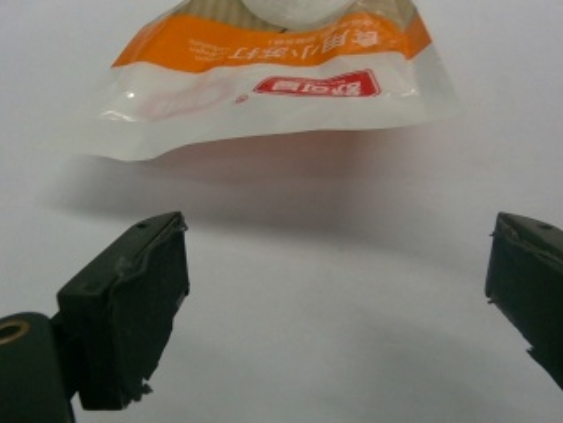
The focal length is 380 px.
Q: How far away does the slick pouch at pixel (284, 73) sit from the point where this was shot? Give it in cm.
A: 15.7 centimetres
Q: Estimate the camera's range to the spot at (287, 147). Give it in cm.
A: 19.0 centimetres
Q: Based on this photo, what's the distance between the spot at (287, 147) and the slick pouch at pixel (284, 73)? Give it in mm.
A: 41 millimetres
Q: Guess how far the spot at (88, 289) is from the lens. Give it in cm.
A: 6.7 centimetres
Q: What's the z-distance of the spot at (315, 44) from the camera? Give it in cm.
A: 17.5 centimetres
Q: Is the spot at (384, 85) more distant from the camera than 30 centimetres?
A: no
